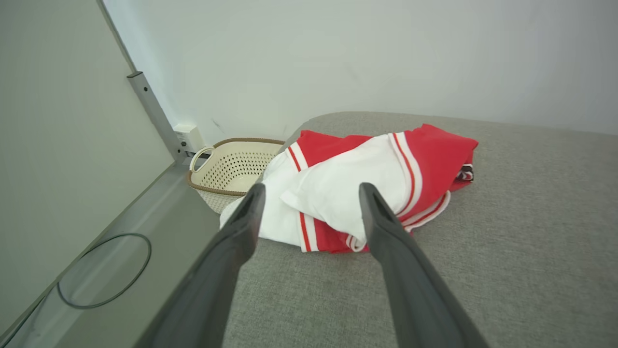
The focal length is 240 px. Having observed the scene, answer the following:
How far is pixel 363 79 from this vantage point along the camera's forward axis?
1.697ft

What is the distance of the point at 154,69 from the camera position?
0.694m

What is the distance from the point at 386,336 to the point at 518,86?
0.534 meters

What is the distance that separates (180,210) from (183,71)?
1.338 feet

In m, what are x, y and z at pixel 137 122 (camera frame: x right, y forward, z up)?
(-0.492, 0.660, 0.180)

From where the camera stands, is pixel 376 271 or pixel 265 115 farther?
pixel 265 115

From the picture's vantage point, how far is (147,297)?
0.478 m

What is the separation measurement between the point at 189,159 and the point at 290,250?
0.737 meters

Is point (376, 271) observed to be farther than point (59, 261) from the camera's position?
No

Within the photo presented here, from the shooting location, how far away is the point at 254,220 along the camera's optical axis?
0.286ft

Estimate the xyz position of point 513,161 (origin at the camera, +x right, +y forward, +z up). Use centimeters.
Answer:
(22.6, 24.7, 2.5)

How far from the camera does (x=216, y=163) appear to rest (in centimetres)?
69.3

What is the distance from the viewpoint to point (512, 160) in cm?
24.9

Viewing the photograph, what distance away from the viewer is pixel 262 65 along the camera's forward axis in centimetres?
57.3

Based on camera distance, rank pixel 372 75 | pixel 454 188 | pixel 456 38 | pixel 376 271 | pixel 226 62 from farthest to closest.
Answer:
pixel 226 62 > pixel 372 75 > pixel 456 38 > pixel 454 188 > pixel 376 271

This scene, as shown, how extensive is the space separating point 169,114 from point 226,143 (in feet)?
0.865

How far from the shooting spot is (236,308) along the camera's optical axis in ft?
0.572

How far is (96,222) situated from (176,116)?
1.286 feet

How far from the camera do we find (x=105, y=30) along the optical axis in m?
0.561

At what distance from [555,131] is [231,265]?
0.447 m

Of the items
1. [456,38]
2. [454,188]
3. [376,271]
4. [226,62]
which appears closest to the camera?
[376,271]

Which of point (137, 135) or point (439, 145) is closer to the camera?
point (439, 145)

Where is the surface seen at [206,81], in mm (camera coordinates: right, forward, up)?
(-286, 653, 290)
